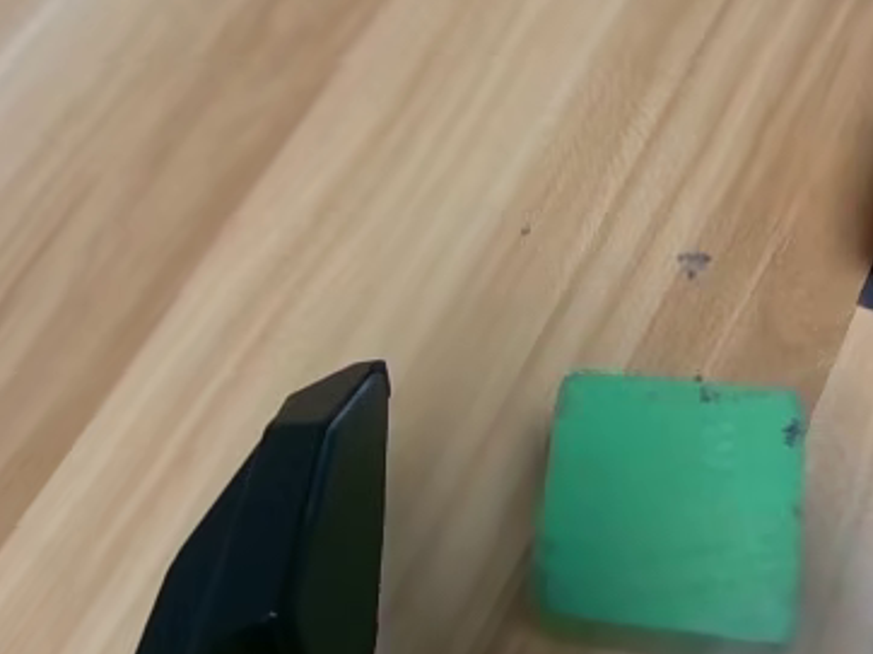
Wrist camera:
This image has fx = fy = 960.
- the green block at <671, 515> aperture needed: 4 centimetres
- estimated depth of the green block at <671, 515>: 15 centimetres
